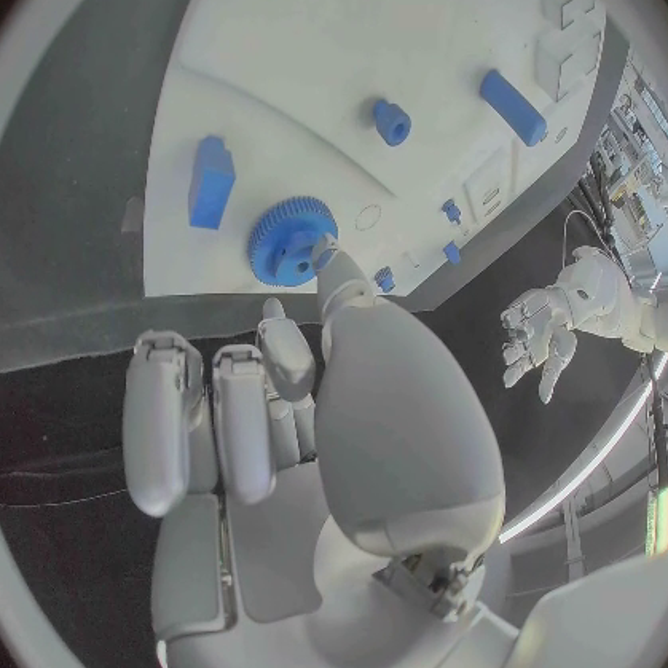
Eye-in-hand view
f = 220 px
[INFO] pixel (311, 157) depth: 9 cm
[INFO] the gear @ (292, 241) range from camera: 12 cm
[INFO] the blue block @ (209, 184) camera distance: 6 cm
